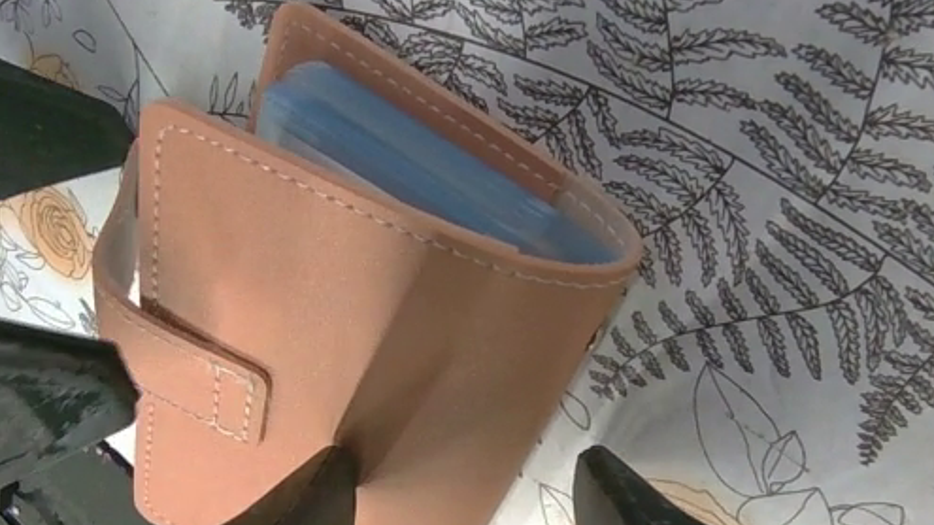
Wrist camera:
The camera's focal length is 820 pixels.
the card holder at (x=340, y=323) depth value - 123mm.
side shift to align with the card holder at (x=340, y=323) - Left: 18mm.
